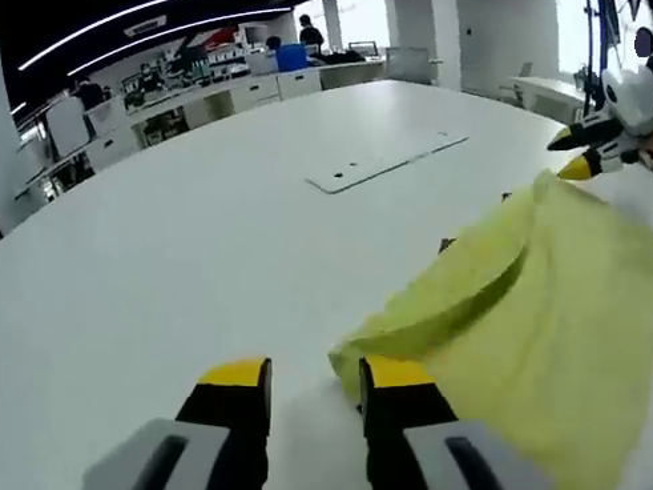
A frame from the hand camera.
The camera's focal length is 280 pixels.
Operator: I'm trying to tell which is farther from the camera, the wide white round table at (166, 261) or the surface at (241, 187).
Robot: The surface at (241, 187)
Operator: Where along the depth axis is the surface at (141, 276), counting from the camera?
Robot: 231mm
Operator: I need the actual distance from the wide white round table at (166, 261) to the surface at (518, 128), not the on-screen one.
Robot: 669mm
Operator: How far apart are the surface at (367, 217) and the surface at (273, 456) in real space, point to point?
Robot: 213mm
Operator: From the camera, how far is the surface at (182, 57)?
Robot: 4155mm
Operator: whether the surface at (518, 128) is farther from the viewer than the surface at (273, 456)
(Y/N)
Robot: Y
